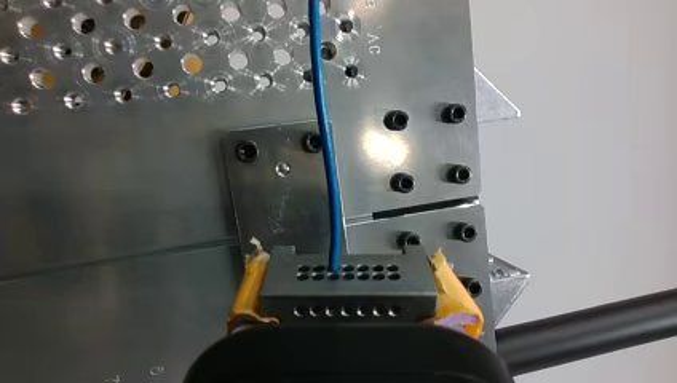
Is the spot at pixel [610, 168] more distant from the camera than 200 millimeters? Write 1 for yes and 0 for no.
1
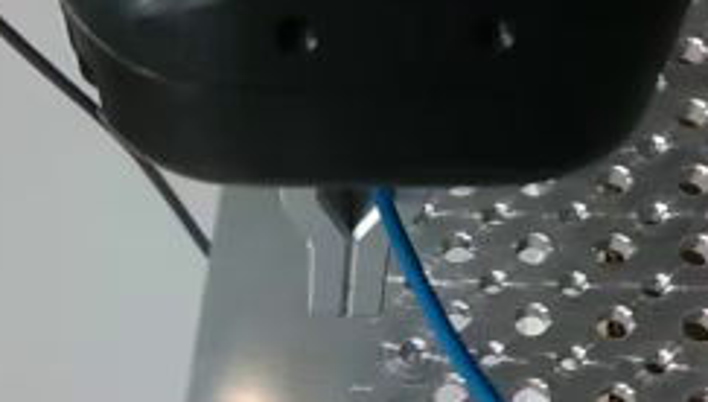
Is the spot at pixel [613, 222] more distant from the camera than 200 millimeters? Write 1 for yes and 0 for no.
1
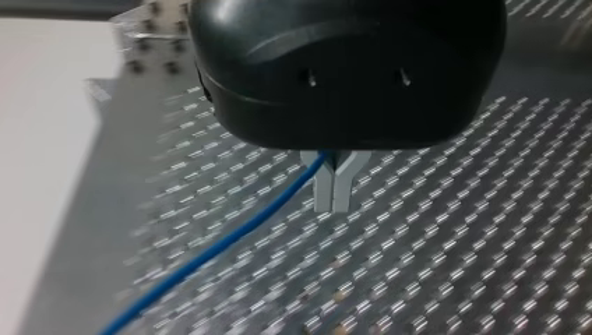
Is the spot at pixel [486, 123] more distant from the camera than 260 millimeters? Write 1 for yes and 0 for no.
1
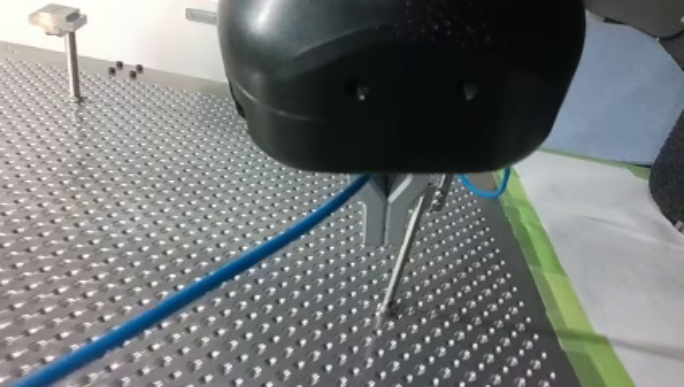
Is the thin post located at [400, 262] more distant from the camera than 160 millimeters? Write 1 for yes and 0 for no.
1
